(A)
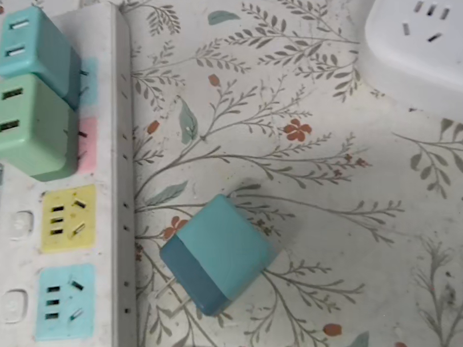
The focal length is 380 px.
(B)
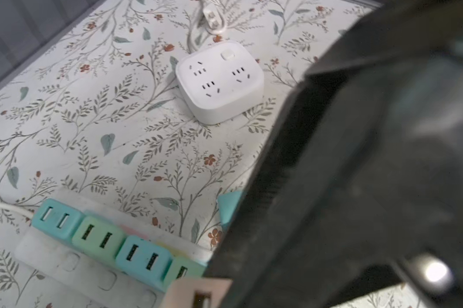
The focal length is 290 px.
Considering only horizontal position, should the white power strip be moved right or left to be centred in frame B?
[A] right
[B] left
A
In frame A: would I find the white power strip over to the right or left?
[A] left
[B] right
A
